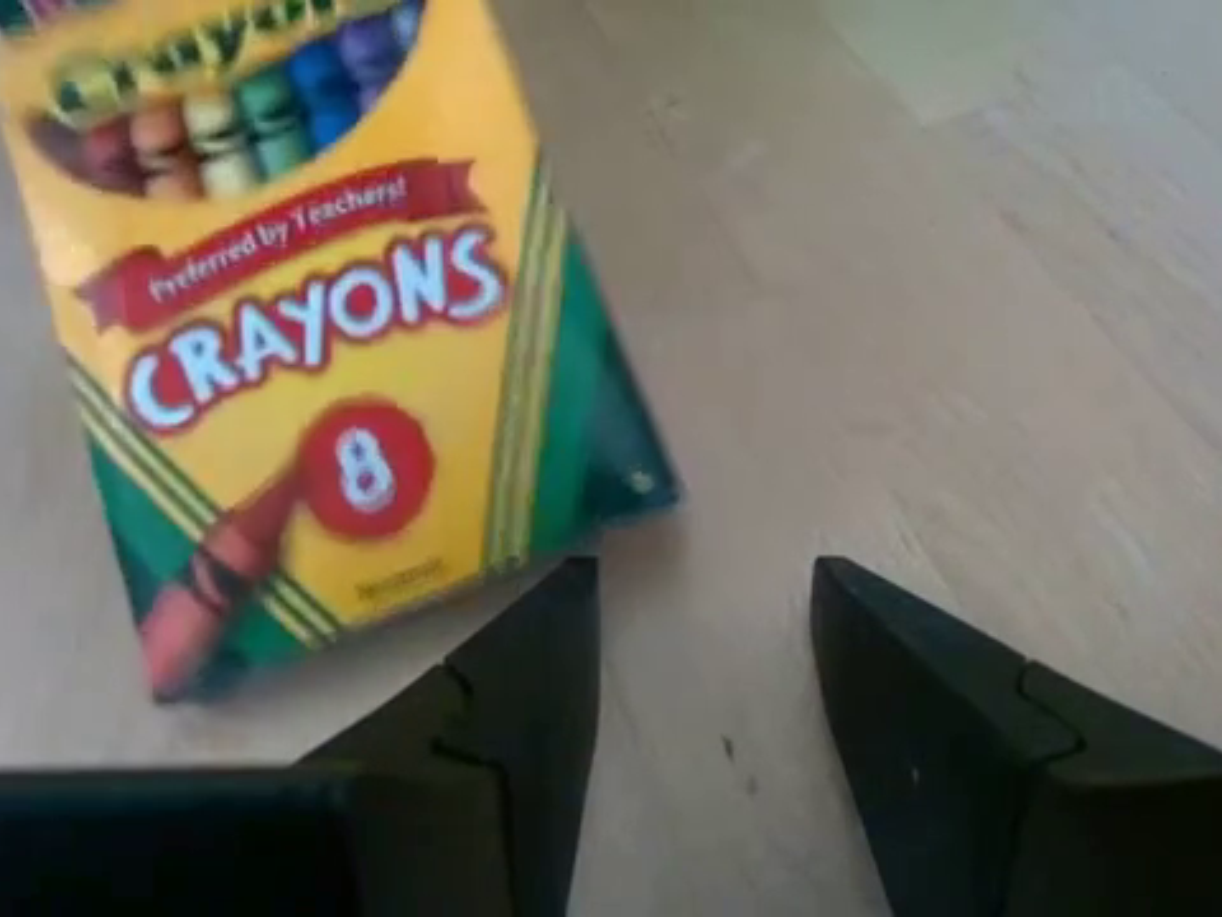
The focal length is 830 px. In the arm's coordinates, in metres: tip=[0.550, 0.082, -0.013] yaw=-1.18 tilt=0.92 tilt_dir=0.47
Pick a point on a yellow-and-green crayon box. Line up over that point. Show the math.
Yellow-and-green crayon box: pixel (286, 332)
Where the gripper would land: (717, 598)
Gap right in the image ≈ -0.048 m
Gap up in the image ≈ 0.021 m
Image right, in the arm's axes = (cos(yaw), sin(yaw)) = (cos(-1.18), sin(-1.18)) = (0.381, -0.925)
Image up, in the arm's axes = (-sin(yaw), cos(yaw)) = (0.925, 0.381)
Move = gap right × image right + gap up × image up = -0.048 × (0.381, -0.925) + 0.021 × (0.925, 0.381) = (0.001, 0.052) m
New position = tip + move = (0.550, 0.082) + (0.001, 0.052) = (0.551, 0.134) m
Length of the move = √(0.001² + 0.052²) = 0.052 m
Lined up before moving (within 0.02 m)? 0.052 ≥ 0.02, so no
